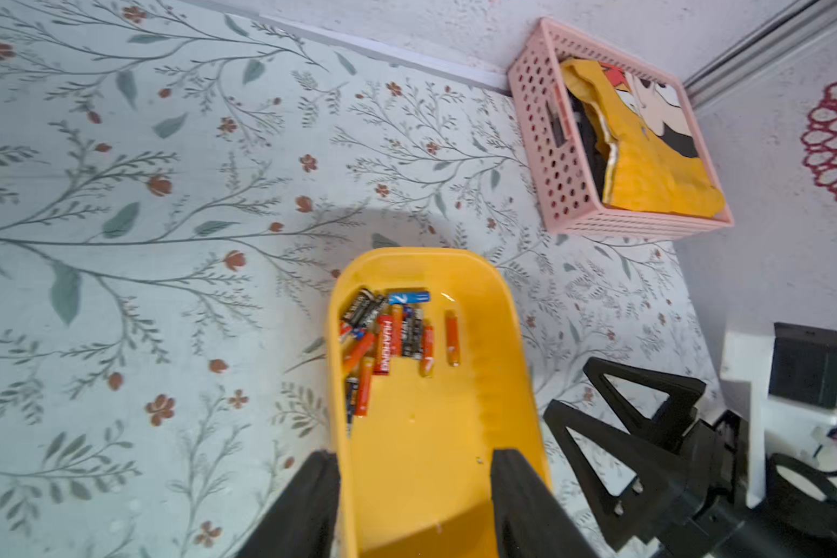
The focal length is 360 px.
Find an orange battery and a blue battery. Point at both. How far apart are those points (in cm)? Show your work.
Orange battery: pixel (451, 314), depth ≈ 34.6 cm
Blue battery: pixel (400, 297), depth ≈ 32.3 cm
Offset in the image plane ≈ 5.0 cm
Depth offset = 34.6 − 32.3 = 2.3 cm
Total distance = √(offset in the image plane² + depth offset²) = √(5.0² + 2.3²) = 5.5 cm
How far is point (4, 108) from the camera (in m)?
0.238
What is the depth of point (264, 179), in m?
0.306
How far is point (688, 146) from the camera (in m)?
0.540
